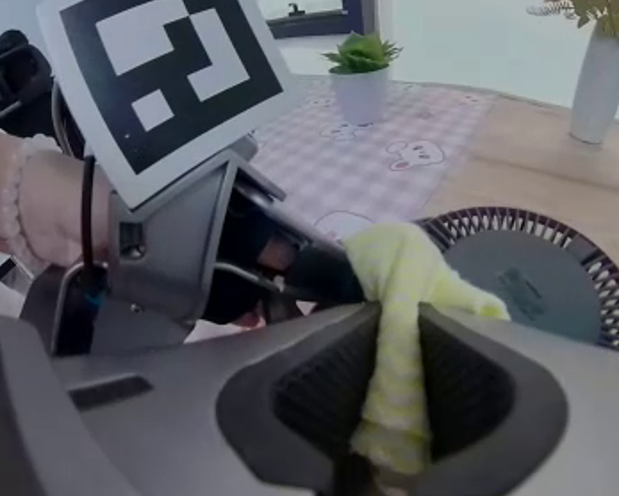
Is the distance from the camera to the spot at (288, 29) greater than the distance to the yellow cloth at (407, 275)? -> yes
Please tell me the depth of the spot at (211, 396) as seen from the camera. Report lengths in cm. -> 6.2cm
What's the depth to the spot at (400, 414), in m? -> 0.104m
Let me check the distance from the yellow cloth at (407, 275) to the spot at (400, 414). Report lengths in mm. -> 58mm
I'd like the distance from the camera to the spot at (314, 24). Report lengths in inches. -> 38.9in
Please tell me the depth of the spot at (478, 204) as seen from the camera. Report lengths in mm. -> 251mm
